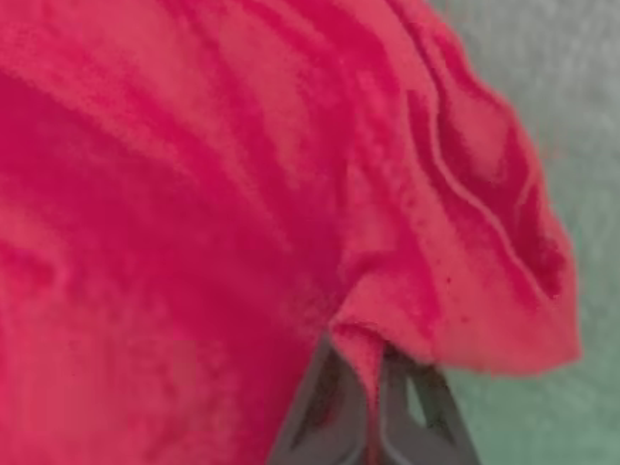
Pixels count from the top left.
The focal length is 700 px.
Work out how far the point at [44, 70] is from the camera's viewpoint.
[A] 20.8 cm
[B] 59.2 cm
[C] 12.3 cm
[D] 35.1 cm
C
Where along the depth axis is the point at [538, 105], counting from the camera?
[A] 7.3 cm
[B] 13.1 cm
B
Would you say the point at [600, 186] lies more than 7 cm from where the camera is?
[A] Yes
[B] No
A
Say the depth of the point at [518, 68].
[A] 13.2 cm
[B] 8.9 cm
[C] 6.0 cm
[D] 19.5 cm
A
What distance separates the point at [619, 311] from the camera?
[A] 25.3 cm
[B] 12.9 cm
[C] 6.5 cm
B
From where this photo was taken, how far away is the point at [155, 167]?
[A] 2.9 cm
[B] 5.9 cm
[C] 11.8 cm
C
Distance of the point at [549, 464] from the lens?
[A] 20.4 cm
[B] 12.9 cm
B
